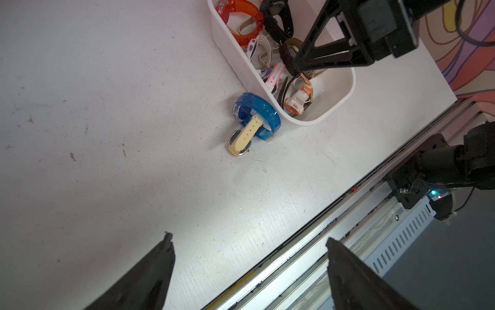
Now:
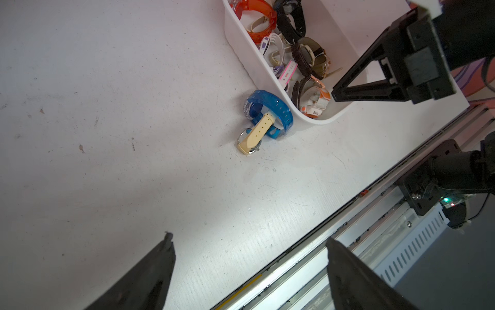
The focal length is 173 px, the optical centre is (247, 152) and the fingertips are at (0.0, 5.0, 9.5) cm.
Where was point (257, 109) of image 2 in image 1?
[246, 111]
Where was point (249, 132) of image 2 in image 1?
[238, 135]
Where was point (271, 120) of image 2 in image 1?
[259, 123]
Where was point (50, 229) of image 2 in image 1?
[45, 235]
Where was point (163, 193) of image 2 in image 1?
[155, 197]
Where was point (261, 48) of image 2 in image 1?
[248, 50]
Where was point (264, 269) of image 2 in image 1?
[257, 266]
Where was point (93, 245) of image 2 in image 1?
[87, 250]
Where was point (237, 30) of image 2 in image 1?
[224, 34]
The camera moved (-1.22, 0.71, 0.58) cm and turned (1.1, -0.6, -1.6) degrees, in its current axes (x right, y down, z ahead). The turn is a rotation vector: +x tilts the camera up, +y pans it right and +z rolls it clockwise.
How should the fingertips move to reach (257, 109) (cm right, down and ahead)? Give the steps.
Same point in image 1: (246, 111)
Lens distortion: small
Corrected for the turn = (246, 111) rotated by (-1.1, 0.6, 1.6) degrees = (249, 115)
Disparity in x = 249 - 257 = -8 px, too small to triangulate
Estimated depth ≈ 25.1 cm
Right of the camera ≈ 1.4 cm
Down from the camera ≈ -5.8 cm
Offset = (right, down, depth) - fingertips = (1.4, -5.8, 25.1) - (0.0, 5.0, 9.5) = (1.4, -10.8, 15.6) cm
Is that point where the fingertips would close? no
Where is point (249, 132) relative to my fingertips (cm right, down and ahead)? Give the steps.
Same point in image 1: (238, 135)
Lens distortion: small
Corrected for the turn = (238, 135) rotated by (-1.1, 0.6, 1.6) degrees = (240, 138)
Disparity in x = 240 - 249 = -9 px, too small to triangulate
Estimated depth ≈ 26.3 cm
Right of the camera ≈ 0.2 cm
Down from the camera ≈ -2.9 cm
Offset = (right, down, depth) - fingertips = (0.2, -2.9, 26.3) - (0.0, 5.0, 9.5) = (0.2, -7.9, 16.8) cm
Is that point where the fingertips would close? no
